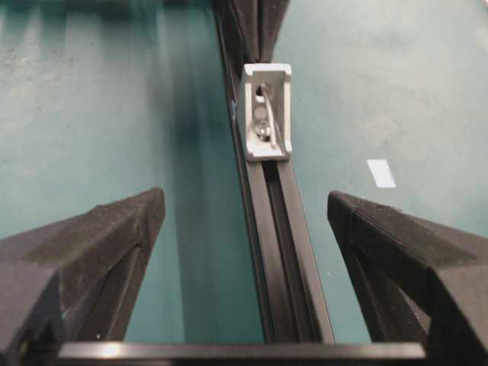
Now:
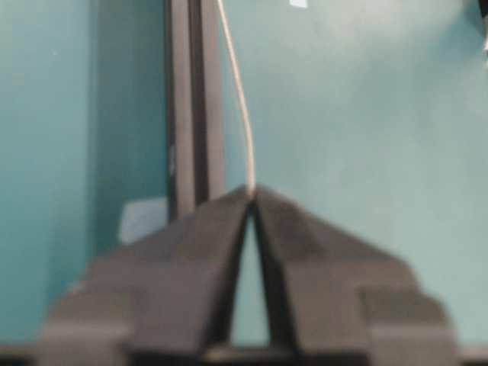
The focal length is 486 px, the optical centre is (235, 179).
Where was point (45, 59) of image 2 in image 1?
hidden
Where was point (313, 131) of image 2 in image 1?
hidden
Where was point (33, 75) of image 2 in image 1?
hidden
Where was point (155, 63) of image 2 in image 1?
[241, 269]
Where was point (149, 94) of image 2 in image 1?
[240, 307]
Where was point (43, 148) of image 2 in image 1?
out of view
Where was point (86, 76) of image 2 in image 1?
[168, 298]
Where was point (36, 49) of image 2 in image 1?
hidden
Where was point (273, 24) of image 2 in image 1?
hidden
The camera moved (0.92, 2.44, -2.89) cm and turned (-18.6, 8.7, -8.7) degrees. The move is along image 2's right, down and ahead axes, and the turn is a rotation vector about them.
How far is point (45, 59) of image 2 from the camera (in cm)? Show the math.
Same point in image 1: hidden, so can't triangulate
Depth by eye ≈ 21.8 cm
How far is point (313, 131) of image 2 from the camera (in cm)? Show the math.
Same point in image 1: hidden, so can't triangulate
Depth by eye ≈ 25.5 cm
